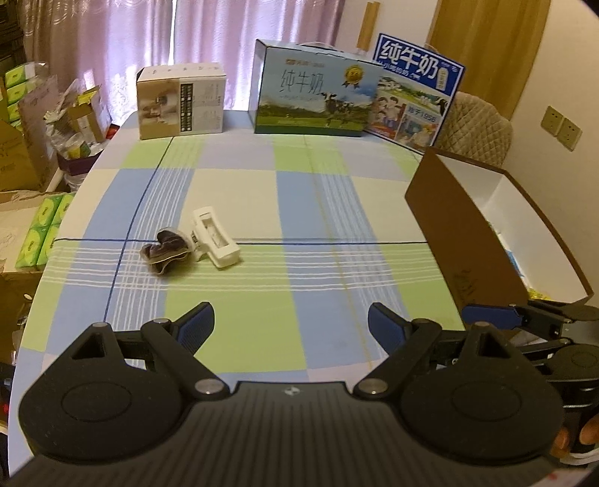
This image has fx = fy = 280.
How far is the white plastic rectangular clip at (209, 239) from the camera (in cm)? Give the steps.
Real size ~ 4.3 cm
Edge pixels: (196, 249), (224, 230)
Size in pixels = sqrt((224 - 196)**2 + (249 - 230)**2) = 34 px
Distance = focal length * real size / size in pixels = 280 * 4.3 / 34 = 35.4 cm
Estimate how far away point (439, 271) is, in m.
0.395
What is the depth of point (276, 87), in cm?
51.8
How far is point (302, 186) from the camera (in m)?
0.479
